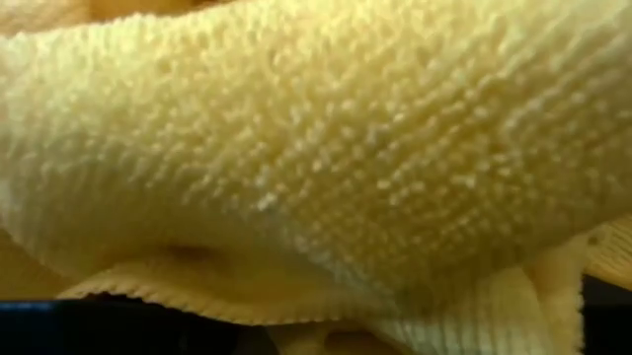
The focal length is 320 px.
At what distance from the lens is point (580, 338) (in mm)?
55

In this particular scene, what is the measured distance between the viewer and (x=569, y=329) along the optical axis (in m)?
0.057

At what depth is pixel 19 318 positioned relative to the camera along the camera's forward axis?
0.112 ft

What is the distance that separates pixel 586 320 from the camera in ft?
0.178

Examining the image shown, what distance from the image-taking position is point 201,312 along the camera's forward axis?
62 millimetres

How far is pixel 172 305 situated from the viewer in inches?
2.25

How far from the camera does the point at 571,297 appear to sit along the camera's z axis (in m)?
0.059

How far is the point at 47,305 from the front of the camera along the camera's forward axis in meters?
0.035
